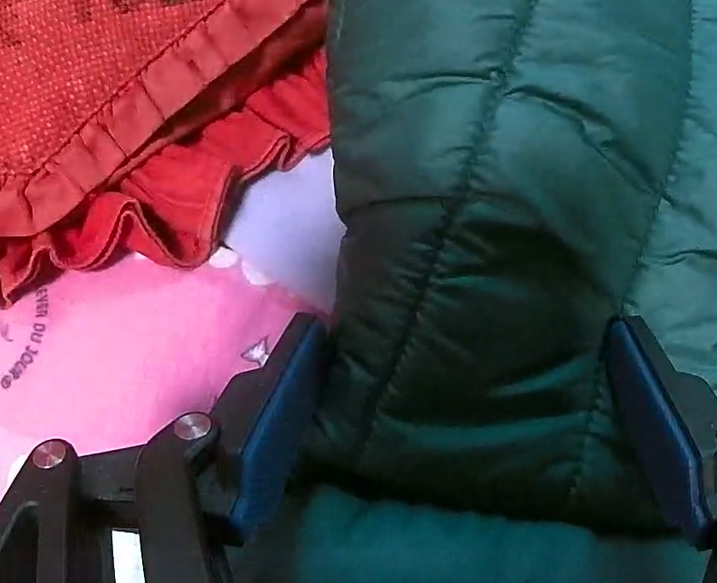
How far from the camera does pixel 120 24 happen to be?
0.138m

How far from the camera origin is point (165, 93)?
15.3 centimetres

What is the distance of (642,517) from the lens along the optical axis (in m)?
0.105

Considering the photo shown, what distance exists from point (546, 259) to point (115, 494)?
0.090 m

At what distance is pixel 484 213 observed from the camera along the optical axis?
9.4 centimetres

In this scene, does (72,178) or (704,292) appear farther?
(72,178)

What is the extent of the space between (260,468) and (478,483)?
5.1 cm

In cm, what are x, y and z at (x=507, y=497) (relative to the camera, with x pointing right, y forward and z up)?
(3.1, 11.0, -4.8)

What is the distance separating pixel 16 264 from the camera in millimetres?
154

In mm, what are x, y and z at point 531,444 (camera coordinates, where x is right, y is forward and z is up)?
(35, 105, -34)

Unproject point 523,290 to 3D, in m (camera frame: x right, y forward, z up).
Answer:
(0.031, 0.098, 0.000)

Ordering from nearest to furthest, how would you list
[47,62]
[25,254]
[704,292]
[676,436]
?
[676,436] < [704,292] < [47,62] < [25,254]

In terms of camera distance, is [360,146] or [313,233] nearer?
[360,146]

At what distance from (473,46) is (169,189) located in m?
0.111

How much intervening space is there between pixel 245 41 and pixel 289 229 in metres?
0.065

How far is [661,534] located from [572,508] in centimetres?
2.8

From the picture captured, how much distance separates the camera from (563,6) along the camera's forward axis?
0.313 ft

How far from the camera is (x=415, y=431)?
0.109 metres

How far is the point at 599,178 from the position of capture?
97 millimetres

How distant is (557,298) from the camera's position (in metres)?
0.099

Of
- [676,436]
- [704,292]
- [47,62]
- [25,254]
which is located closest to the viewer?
[676,436]

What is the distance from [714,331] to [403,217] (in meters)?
0.075
